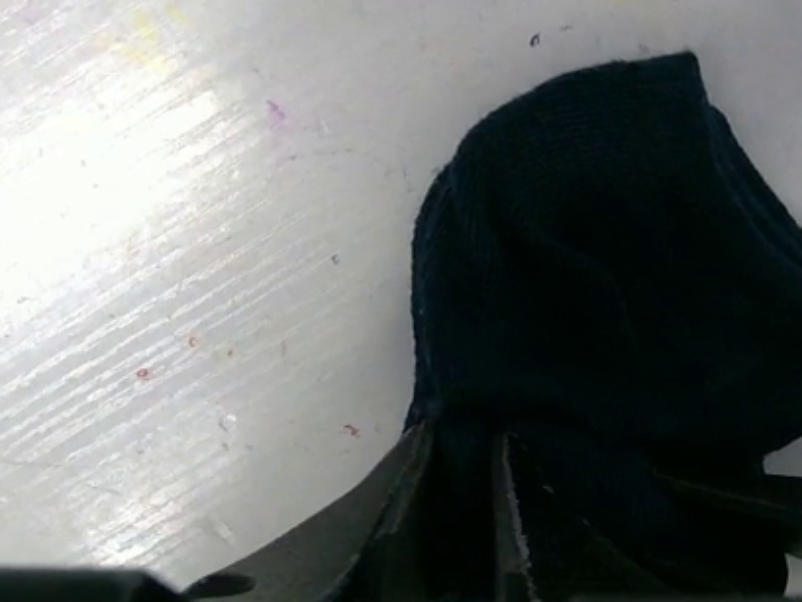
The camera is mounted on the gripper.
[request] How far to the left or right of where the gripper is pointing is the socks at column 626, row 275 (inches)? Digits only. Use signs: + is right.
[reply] 1.2
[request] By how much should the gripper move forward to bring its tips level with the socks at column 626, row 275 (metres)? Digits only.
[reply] 0.029
